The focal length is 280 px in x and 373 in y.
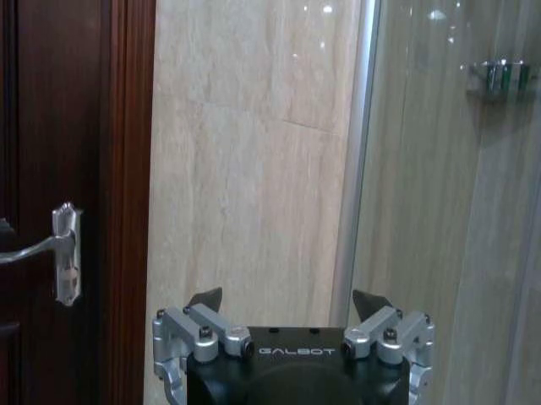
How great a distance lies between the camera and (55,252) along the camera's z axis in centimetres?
50.0

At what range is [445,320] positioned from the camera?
1279mm

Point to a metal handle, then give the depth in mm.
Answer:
(60, 250), 503 mm

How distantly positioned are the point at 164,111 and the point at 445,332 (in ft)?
4.589

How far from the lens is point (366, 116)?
0.747m

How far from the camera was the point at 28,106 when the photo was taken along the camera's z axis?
1.523ft

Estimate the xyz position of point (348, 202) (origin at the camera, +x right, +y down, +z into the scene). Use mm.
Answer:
(201, -4, 759)

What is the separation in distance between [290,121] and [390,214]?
0.383 meters

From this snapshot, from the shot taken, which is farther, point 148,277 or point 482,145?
point 482,145

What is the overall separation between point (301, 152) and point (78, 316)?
1.766 ft

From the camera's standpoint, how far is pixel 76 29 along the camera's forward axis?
48.5 centimetres

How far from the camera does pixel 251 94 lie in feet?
1.922

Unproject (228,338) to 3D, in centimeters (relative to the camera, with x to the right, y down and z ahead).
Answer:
(-2.1, 4.4, 12.2)

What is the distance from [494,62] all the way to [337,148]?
2.788ft

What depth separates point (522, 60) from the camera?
1.088 metres

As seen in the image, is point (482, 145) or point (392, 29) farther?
point (482, 145)

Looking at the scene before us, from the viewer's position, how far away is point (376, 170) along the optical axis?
2.598 feet

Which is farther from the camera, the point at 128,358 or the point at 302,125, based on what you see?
the point at 302,125
